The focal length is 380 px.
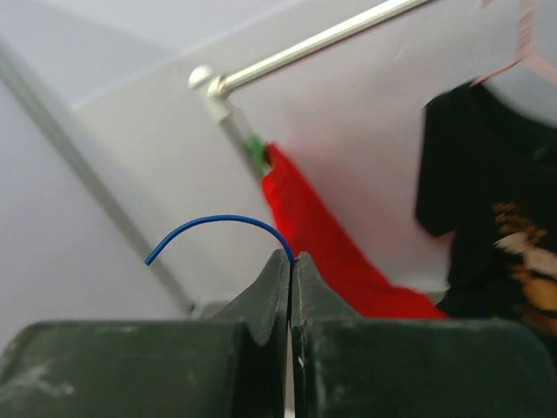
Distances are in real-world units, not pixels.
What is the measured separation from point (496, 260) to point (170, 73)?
0.643 m

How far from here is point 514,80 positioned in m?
0.510

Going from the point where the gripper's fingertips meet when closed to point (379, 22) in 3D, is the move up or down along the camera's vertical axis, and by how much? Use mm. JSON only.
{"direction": "up", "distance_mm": 205}

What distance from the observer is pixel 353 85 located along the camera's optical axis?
1.958 feet

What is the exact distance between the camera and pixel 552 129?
0.369 m

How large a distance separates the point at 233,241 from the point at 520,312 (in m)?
0.596

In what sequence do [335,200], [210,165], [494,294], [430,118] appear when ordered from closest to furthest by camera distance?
1. [430,118]
2. [494,294]
3. [335,200]
4. [210,165]

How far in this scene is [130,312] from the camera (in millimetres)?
964

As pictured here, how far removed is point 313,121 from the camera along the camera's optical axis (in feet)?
2.153

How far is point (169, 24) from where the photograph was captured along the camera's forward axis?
0.653 metres

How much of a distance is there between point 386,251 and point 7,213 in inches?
30.15

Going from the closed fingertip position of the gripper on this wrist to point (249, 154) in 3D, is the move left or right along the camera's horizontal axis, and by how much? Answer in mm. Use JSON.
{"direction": "left", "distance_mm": 42}

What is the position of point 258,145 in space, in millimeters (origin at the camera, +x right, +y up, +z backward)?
(-25, 81, -488)

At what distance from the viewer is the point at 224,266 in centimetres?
96.7

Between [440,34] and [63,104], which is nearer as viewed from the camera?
[440,34]

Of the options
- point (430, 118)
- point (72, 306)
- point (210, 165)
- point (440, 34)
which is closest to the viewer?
point (440, 34)

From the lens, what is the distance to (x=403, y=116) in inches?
23.44

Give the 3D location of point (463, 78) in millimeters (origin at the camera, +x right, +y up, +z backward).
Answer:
(269, 189, -533)

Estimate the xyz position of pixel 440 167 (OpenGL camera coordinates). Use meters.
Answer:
(0.253, 0.064, -0.573)

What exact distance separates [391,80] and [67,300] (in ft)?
2.610

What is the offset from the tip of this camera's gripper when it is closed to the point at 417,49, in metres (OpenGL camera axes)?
(0.196, 0.251, -0.385)

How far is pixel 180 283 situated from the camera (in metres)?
1.076

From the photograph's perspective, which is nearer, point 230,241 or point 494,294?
point 494,294

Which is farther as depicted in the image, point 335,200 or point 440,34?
point 335,200

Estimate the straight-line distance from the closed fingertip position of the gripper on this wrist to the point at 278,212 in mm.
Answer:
259

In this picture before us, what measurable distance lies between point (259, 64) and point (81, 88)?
1.776 feet

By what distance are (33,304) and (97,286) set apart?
0.140m
